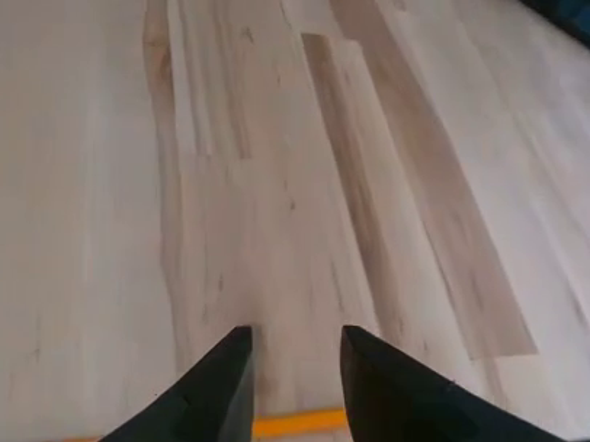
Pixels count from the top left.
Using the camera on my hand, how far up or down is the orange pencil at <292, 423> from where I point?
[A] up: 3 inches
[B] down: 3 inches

B

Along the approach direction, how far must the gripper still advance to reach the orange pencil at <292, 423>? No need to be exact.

2 inches

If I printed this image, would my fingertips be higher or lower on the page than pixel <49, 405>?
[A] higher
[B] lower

A

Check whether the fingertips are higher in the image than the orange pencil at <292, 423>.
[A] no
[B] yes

B

